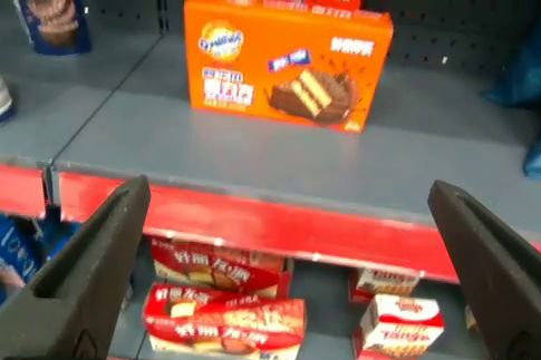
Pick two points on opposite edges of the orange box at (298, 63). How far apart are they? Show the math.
True size ≈ 17.2 cm
Edge pixels: (186, 49), (381, 74)
Size in the image = √((381 - 186)² + (74 - 49)²) = 197 px
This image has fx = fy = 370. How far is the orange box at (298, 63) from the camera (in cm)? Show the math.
Depth = focal length · true size / size in the image = 370 · 17.2 / 197 = 32.3 cm
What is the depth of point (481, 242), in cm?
9.4
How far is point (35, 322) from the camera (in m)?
0.07
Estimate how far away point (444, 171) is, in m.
0.34
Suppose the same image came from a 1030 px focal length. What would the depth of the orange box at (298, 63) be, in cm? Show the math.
Depth = focal length · true size / size in the image = 1030 · 17.2 / 197 = 89.9 cm
